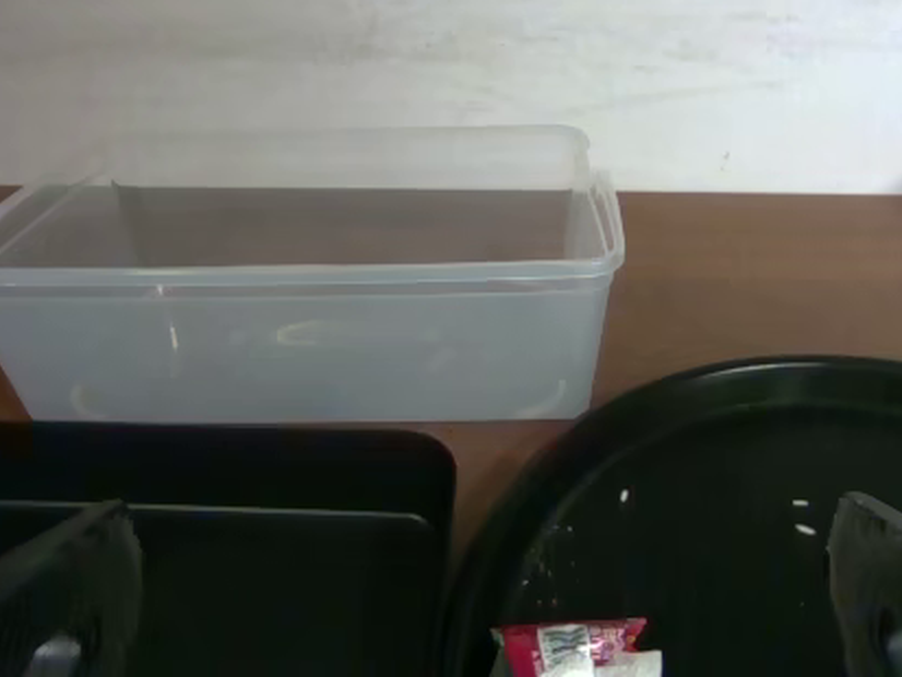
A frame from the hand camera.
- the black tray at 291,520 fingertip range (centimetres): 23.6
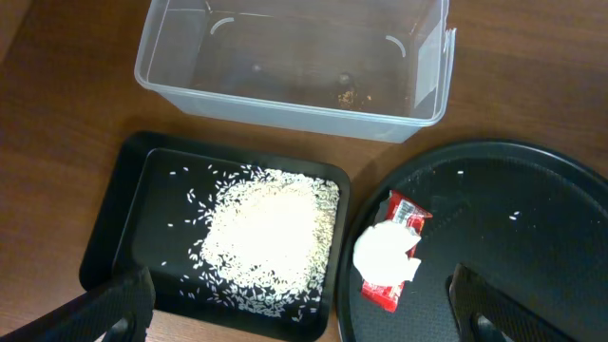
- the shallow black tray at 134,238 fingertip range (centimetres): 34.9
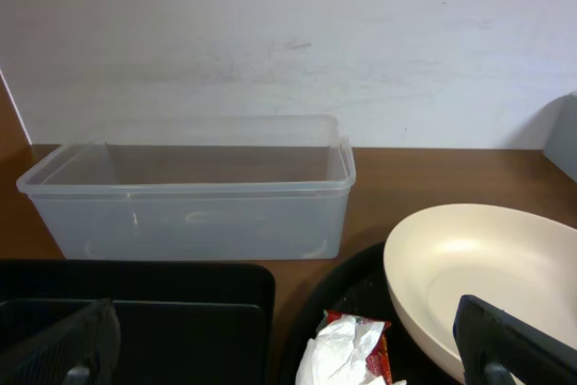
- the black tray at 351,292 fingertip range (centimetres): 23.9
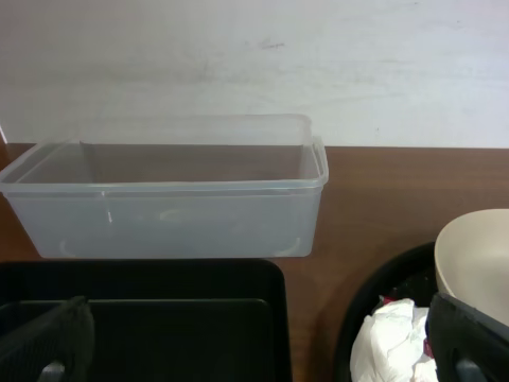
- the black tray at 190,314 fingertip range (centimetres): 22.3
